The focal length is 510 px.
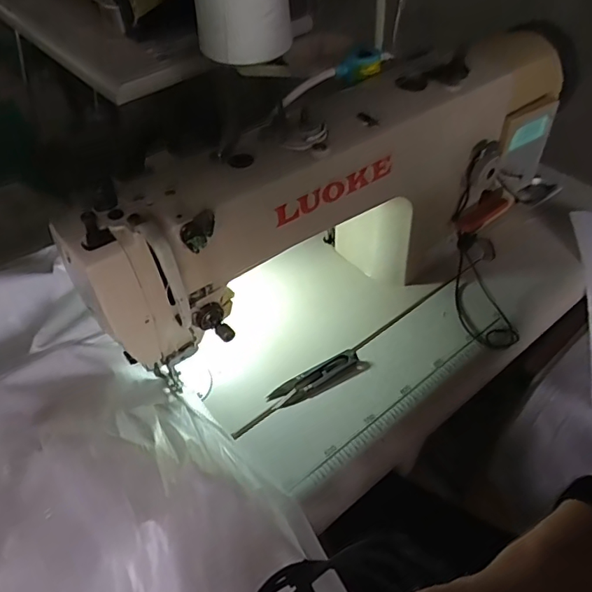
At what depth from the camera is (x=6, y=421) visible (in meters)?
0.402

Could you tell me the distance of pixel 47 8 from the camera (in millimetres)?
1493

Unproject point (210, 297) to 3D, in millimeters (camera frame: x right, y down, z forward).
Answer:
(-71, 1, 425)

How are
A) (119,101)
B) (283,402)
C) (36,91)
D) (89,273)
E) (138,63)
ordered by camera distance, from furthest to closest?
(36,91) > (138,63) > (119,101) > (283,402) > (89,273)

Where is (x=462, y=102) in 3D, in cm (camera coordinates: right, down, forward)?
(17.4, -20.1, 53.5)

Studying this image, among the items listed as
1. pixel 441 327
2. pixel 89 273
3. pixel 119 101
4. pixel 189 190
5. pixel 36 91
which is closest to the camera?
pixel 89 273

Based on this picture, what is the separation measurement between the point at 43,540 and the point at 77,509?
0.025 meters

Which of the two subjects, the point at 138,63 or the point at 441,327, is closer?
the point at 441,327

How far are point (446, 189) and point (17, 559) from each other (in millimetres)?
518

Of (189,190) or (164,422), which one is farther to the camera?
(164,422)

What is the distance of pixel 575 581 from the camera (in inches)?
10.54

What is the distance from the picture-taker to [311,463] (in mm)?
470

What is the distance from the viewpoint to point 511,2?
937 millimetres

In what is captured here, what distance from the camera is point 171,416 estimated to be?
482 millimetres

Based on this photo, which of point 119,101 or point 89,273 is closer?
point 89,273

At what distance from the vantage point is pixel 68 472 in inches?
13.94

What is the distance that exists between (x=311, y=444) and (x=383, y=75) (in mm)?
374

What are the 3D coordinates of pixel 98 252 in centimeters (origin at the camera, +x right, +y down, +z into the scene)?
(-13.3, -2.9, 34.8)

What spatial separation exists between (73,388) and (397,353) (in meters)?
0.319

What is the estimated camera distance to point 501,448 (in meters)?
0.837

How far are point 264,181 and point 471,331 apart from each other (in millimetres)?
305

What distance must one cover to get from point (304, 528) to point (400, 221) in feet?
1.076

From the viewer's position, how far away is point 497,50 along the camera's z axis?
1.993 feet
